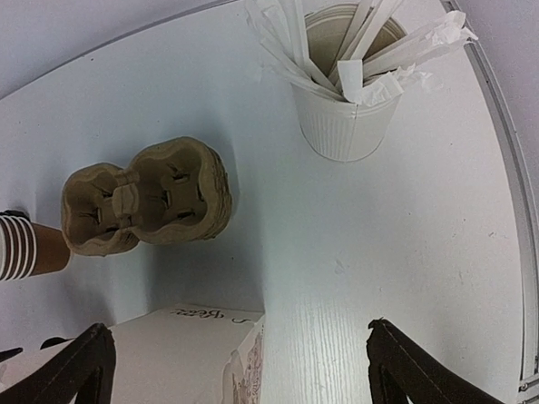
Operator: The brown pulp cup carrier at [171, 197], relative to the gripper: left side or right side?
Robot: left
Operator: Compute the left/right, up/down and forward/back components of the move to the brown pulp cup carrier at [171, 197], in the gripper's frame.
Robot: left 7.8 cm, then down 7.9 cm, then forward 24.9 cm
